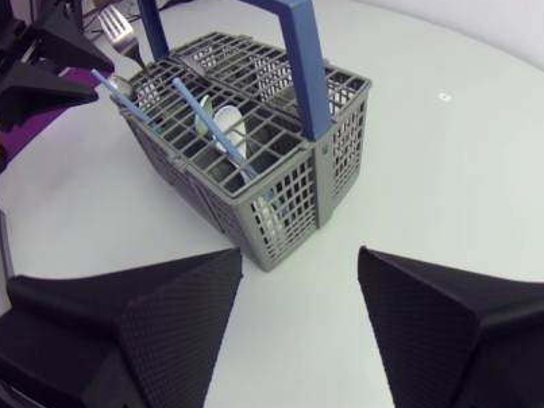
more remote of pixel (x=469, y=265) and the basket at pixel (x=269, y=150):
Pixel (x=469, y=265)
3D dist the basket at pixel (x=269, y=150) to pixel (x=321, y=300):
13.6 cm
distance camera to pixel (x=293, y=110):
21.2 cm
closer to viewer pixel (x=452, y=149) vs pixel (x=201, y=319):
Pixel (x=201, y=319)
pixel (x=321, y=300) depth estimate:
25.0 cm
pixel (x=223, y=206) depth:
20.1 cm
